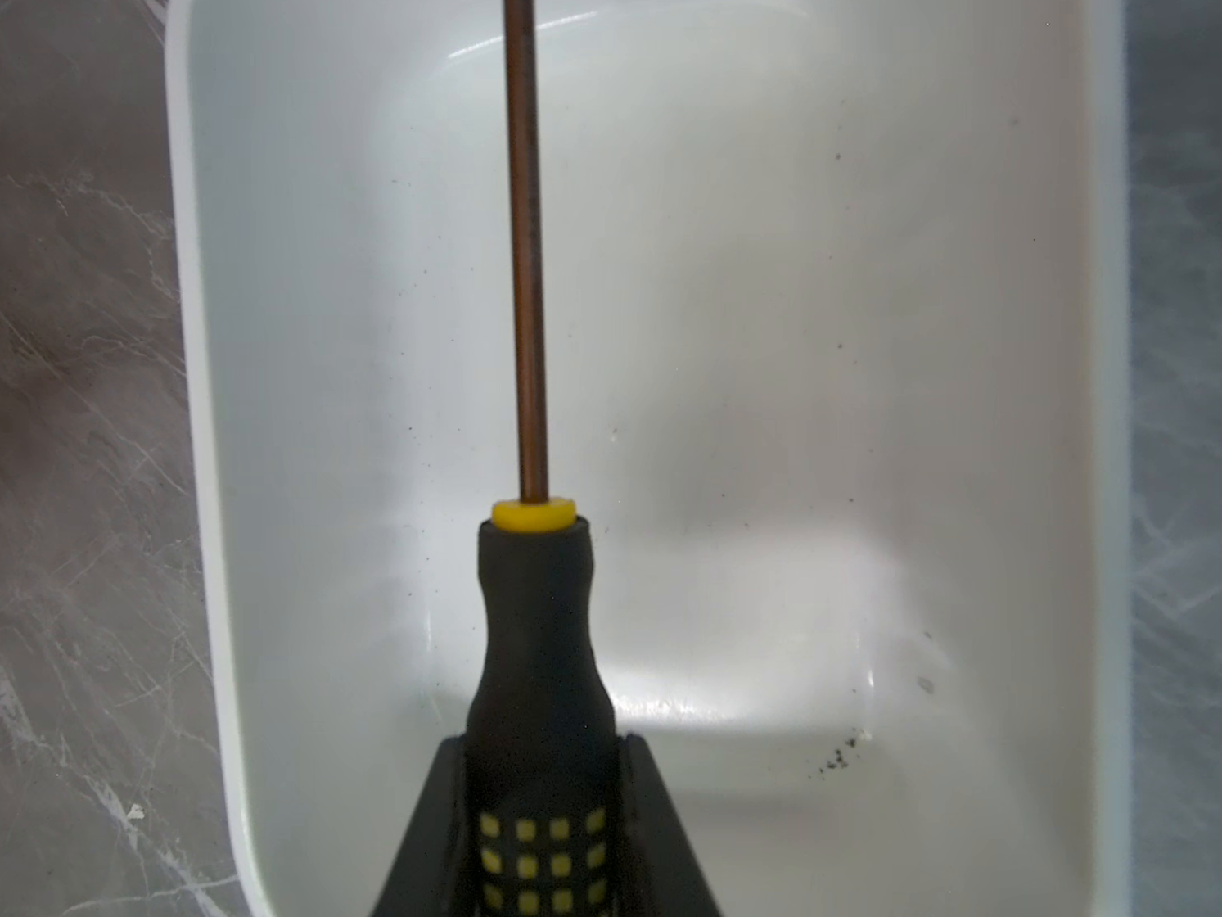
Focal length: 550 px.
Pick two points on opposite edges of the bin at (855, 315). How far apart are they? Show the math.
Real size ~ 16.3 cm
Edges: (196, 465), (1127, 465)
Size in the image = 1127 - 196 = 931 px
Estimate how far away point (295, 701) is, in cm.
12.9
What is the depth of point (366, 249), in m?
0.16
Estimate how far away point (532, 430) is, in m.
0.09
